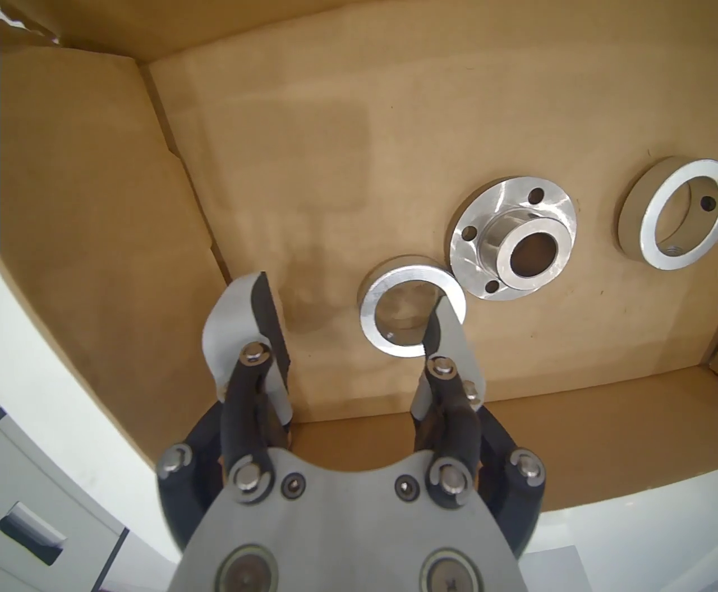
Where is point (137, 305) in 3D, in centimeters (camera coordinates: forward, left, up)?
(9.1, 7.4, -0.2)

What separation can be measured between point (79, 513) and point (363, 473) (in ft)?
1.96

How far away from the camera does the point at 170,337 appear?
4.01 inches

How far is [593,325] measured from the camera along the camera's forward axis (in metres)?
0.14

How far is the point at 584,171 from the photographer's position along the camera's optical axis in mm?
109

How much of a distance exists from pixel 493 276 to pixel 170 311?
0.454ft

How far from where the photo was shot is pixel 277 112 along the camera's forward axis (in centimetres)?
10.3

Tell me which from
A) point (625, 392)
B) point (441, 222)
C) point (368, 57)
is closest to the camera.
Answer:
point (368, 57)

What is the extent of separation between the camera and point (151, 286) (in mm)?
96

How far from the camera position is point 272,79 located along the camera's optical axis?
0.321 ft

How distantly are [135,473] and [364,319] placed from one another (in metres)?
0.26

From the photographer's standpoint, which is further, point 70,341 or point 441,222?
point 441,222

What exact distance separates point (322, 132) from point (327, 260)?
0.177 feet

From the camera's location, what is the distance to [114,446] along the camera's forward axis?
0.677 feet

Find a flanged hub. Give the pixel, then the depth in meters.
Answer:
(477, 223), 0.113 meters

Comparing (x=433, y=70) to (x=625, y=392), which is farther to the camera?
(x=625, y=392)

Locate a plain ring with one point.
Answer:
(392, 277)

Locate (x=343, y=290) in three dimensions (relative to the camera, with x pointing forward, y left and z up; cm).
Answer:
(13.6, 0.3, 0.5)

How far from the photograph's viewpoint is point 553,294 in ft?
0.45
